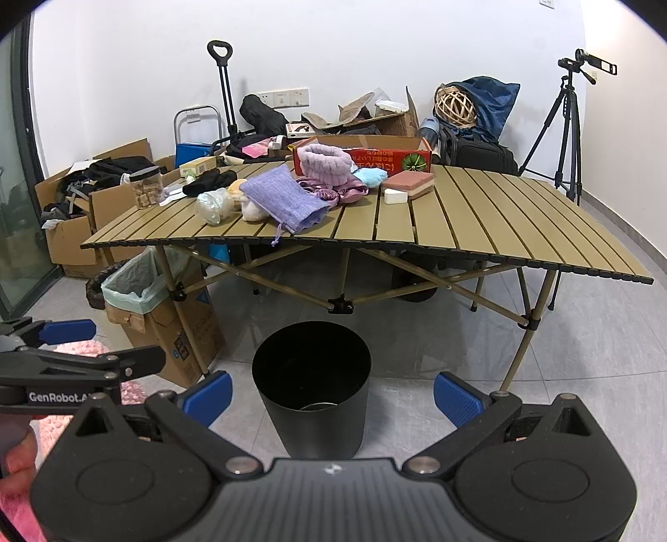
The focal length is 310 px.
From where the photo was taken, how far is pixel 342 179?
50.3 centimetres

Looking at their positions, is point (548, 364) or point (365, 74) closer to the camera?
point (548, 364)

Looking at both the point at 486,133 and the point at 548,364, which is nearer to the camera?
the point at 548,364

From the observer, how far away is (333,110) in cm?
127.6

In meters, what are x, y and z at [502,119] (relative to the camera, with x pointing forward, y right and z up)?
(0.985, 0.699, 0.754)

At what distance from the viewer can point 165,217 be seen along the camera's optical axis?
1.901ft

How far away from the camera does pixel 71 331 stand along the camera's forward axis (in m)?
0.192

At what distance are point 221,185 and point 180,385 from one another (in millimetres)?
587

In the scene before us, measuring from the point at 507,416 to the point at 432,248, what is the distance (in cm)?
36.7

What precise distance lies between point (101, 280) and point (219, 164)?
601 mm

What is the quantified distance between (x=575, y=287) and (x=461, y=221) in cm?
112.7

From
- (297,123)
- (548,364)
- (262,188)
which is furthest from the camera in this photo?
(297,123)

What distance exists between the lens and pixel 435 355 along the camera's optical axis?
906mm

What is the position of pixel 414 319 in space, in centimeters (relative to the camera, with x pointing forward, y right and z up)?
(104.3, 27.6, -6.1)

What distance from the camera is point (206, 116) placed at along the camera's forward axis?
132.9 cm

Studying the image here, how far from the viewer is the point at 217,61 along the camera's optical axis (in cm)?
94.5

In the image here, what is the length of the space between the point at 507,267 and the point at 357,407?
367 millimetres

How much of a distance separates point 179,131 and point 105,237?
121.9 cm

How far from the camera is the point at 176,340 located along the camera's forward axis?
0.747 m

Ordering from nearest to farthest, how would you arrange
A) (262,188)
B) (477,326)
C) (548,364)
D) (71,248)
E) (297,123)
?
1. (262,188)
2. (548,364)
3. (477,326)
4. (297,123)
5. (71,248)

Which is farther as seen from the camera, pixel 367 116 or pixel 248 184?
pixel 367 116

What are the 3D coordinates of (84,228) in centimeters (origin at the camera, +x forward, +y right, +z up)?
(113.2, -124.2, 36.1)

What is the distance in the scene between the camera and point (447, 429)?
0.701 m
